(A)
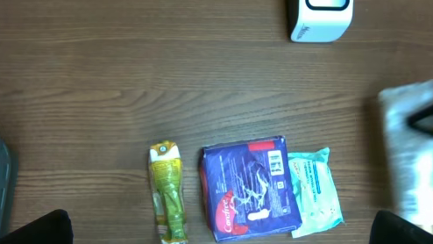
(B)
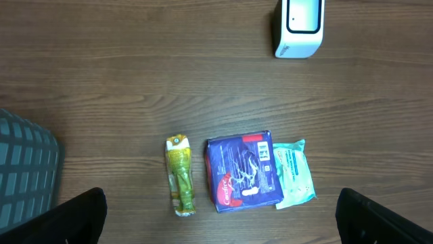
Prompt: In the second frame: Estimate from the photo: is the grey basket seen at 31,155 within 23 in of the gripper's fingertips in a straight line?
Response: yep

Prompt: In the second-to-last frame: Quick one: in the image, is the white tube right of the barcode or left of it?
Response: right

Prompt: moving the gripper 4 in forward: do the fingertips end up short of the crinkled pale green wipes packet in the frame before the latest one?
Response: yep

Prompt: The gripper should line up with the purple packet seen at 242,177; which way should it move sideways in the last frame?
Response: right

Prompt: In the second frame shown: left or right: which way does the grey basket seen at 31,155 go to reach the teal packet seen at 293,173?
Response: right

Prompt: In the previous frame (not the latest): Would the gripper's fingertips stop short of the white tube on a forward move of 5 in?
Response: yep

